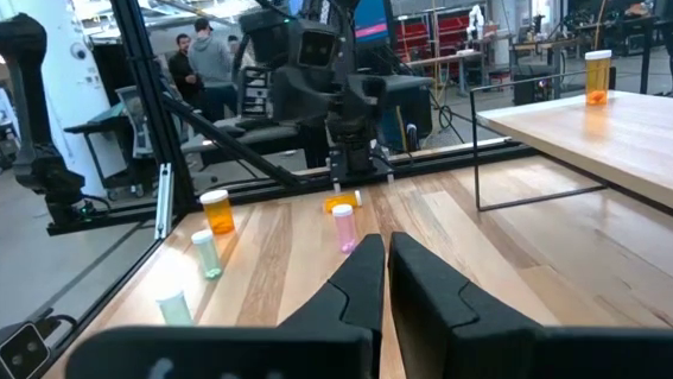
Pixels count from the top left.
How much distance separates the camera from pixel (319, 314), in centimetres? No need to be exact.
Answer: 6 centimetres.
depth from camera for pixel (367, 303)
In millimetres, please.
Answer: 66 millimetres.
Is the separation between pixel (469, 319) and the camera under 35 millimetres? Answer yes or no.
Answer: No.
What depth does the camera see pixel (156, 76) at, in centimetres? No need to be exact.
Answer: 69 centimetres.
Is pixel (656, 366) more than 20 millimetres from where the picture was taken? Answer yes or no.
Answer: Yes.
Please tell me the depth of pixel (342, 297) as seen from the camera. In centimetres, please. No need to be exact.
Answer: 7 centimetres.
